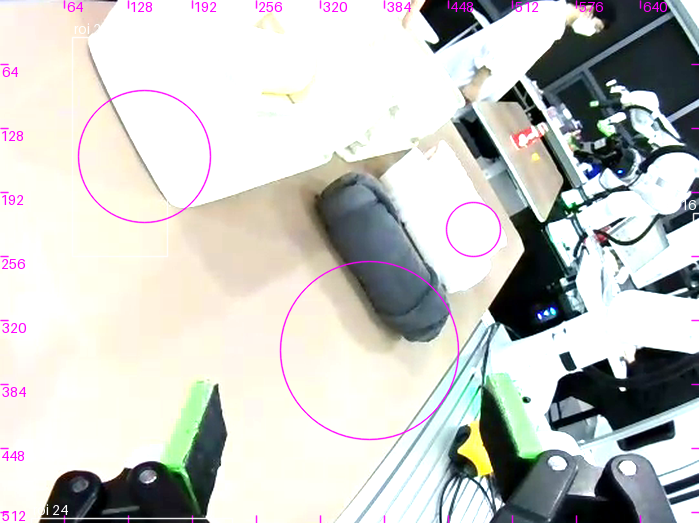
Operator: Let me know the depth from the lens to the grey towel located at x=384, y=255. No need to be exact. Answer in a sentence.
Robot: The z-distance from the camera to the grey towel located at x=384, y=255 is 510 mm.
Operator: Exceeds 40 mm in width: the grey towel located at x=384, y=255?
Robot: yes
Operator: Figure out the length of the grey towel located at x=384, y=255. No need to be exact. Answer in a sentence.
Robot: The overall length of the grey towel located at x=384, y=255 works out to 207 mm.
